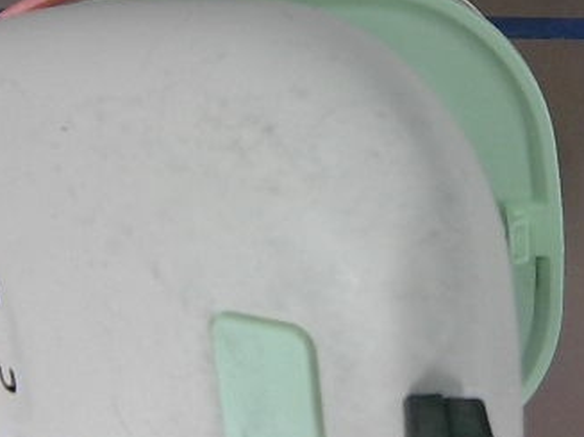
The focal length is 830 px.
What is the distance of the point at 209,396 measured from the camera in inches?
8.19

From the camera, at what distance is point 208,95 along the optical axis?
0.184m

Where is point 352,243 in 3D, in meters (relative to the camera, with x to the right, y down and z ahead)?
(0.012, 0.005, 0.168)

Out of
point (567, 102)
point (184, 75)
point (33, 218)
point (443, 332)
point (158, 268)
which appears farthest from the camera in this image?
point (567, 102)

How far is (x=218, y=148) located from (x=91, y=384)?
0.288 ft

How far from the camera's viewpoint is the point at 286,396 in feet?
0.621

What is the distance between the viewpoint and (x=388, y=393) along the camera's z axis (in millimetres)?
167

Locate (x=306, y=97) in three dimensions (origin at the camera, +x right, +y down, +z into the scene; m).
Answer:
(0.003, -0.025, 0.172)

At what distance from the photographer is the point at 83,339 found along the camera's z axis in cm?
23.4

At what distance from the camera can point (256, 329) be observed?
19.0 centimetres

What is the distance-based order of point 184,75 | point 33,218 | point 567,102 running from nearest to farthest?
1. point 184,75
2. point 33,218
3. point 567,102

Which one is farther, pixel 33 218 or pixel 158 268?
pixel 33 218

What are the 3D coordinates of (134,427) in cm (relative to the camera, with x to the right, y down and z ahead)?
(-4.1, 5.4, 22.9)

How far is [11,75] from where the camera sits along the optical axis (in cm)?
22.6

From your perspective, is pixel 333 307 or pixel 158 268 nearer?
pixel 333 307

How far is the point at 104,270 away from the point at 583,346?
28.9cm

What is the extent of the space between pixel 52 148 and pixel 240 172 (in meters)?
0.064

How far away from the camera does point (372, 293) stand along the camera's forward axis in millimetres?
167

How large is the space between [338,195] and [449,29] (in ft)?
0.295

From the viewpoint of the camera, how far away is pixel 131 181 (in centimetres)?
20.6

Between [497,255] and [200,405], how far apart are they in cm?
8.4

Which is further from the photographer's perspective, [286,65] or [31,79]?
[31,79]
